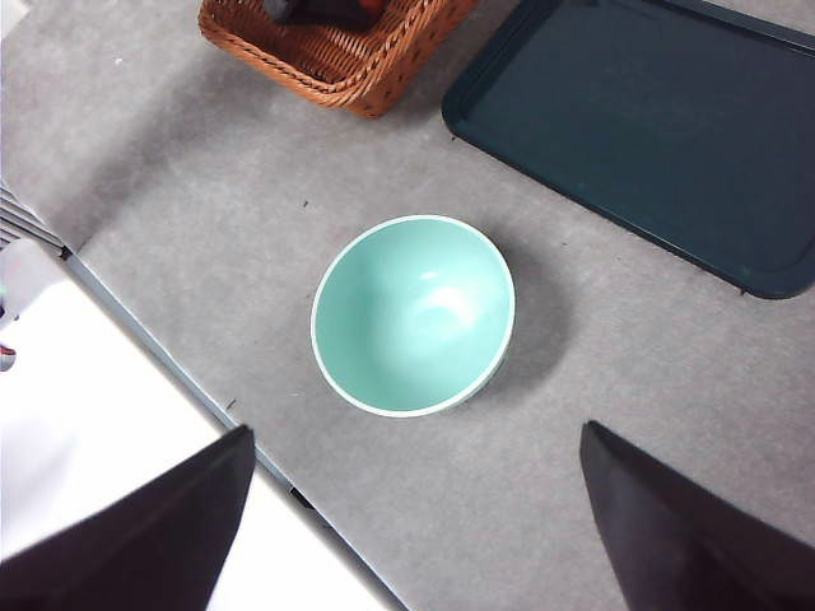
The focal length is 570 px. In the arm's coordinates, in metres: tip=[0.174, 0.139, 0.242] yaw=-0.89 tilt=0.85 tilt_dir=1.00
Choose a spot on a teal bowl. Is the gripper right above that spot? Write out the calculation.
Teal bowl: pixel (415, 315)
Going straight down, the gripper lands at: (551, 518)
Offset right in the image ≈ -0.077 m
Offset up in the image ≈ 0.127 m
Image right, in the arm's axes = (cos(yaw), sin(yaw)) = (cos(-0.89), sin(-0.89)) = (0.629, -0.777)
Image up, in the arm's axes = (-sin(yaw), cos(yaw)) = (0.777, 0.629)
Move = offset right * image right + offset up * image up = -0.077 * (0.629, -0.777) + 0.127 * (0.777, 0.629) = (0.050, 0.140) m
Goal = tip + move = (0.174, 0.139) + (0.050, 0.140) = (0.224, 0.279) m
Distance to move = sqrt(0.050^2 + 0.140^2) = 0.149 m
Lined up (within 0.02 m)? 0.149 >= 0.02, so no
